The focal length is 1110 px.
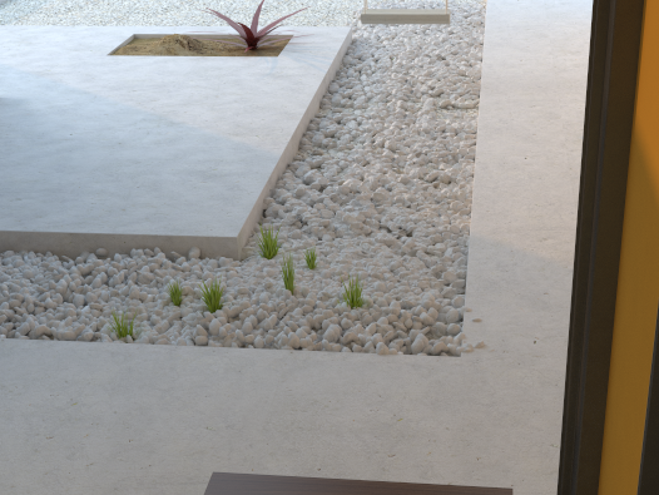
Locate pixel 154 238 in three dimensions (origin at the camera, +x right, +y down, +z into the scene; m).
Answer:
(-0.64, -0.03, 4.05)

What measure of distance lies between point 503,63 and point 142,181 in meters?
2.62

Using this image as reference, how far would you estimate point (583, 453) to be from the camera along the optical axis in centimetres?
173

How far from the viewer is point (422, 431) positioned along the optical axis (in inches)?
114

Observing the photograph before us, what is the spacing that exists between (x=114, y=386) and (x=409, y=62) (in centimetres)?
383

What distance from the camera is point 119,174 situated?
465 cm

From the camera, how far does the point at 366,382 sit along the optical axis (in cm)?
315

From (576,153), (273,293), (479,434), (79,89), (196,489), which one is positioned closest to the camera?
(196,489)

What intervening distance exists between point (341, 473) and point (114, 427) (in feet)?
2.15

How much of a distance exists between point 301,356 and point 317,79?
2889 millimetres

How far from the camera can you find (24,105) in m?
5.63

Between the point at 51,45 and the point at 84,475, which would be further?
the point at 51,45

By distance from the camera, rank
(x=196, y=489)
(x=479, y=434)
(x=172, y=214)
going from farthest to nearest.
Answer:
(x=172, y=214) → (x=479, y=434) → (x=196, y=489)

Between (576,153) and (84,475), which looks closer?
(84,475)

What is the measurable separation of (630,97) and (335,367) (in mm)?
1864

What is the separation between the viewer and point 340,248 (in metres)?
4.09

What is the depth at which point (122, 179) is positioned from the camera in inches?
181

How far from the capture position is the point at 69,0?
28.4ft

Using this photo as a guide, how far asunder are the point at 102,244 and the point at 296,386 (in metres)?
1.27

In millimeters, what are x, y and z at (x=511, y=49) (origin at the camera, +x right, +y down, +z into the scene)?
(1086, -1176, 6634)

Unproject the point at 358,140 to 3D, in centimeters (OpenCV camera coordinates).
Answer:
(14, -51, 531)

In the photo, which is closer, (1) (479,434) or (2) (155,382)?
(1) (479,434)

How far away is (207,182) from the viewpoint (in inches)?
178
